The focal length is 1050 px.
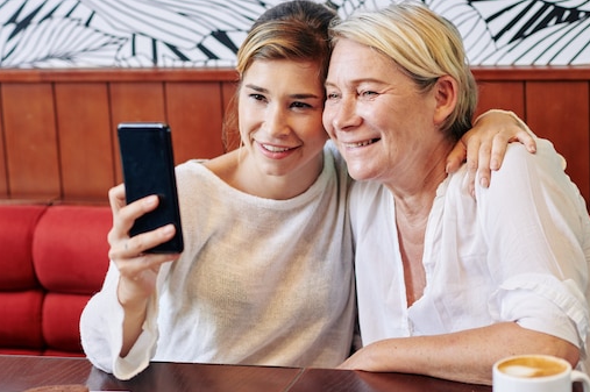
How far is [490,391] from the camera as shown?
1454 millimetres

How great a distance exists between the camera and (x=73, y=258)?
2558 millimetres

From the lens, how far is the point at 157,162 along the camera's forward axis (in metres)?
1.48

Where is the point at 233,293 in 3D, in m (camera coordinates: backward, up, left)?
(-1.96, -0.18, 0.12)

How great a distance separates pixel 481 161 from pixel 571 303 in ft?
1.00

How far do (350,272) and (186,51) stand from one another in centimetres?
103

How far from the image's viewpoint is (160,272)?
1.84 meters

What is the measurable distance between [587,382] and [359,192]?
0.85m

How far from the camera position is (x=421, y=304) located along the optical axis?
1.82 metres

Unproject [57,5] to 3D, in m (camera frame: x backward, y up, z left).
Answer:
(-2.89, 0.53, 0.65)

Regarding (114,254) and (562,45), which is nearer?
(114,254)

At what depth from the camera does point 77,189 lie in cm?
286

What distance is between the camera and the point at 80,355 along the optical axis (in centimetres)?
265

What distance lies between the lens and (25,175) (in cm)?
289

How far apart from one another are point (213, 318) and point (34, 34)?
130 centimetres

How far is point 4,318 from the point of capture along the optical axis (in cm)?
266

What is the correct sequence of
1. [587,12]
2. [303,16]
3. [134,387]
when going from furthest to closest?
1. [587,12]
2. [303,16]
3. [134,387]

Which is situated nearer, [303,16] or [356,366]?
[356,366]

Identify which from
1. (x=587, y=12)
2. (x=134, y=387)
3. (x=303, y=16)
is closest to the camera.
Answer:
(x=134, y=387)

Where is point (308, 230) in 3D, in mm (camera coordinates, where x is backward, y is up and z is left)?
(-1997, -66, -27)

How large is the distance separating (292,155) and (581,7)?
1006 mm

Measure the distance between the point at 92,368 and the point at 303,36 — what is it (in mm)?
685

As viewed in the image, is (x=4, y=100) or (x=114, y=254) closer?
(x=114, y=254)
